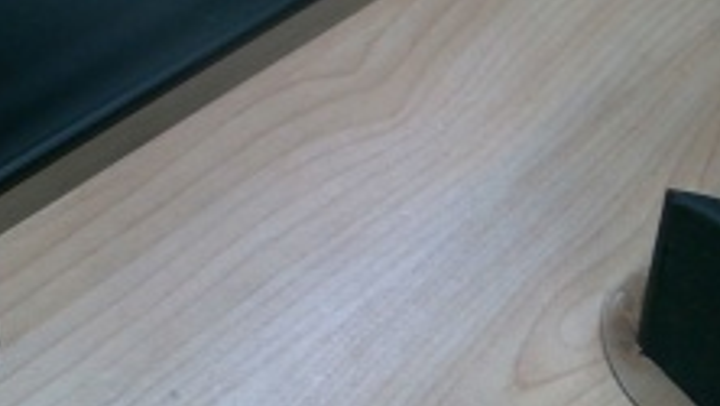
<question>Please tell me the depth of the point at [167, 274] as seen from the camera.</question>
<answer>Around 20.0cm.</answer>
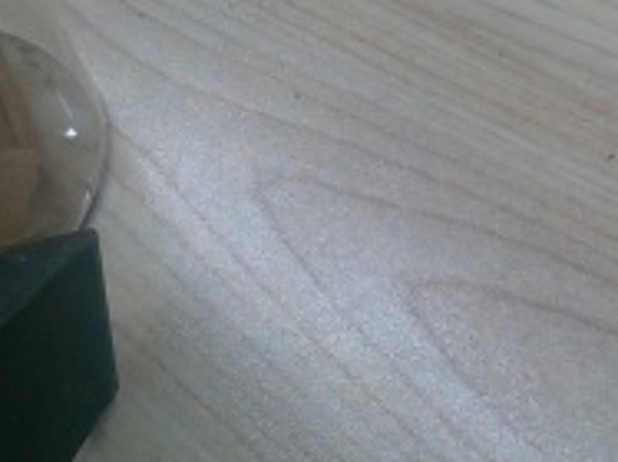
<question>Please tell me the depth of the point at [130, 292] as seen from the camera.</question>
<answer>Around 11.0cm.</answer>
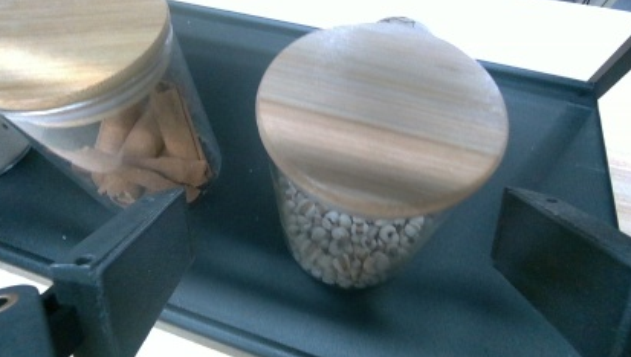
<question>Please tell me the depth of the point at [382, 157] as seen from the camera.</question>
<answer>Around 8.0cm.</answer>
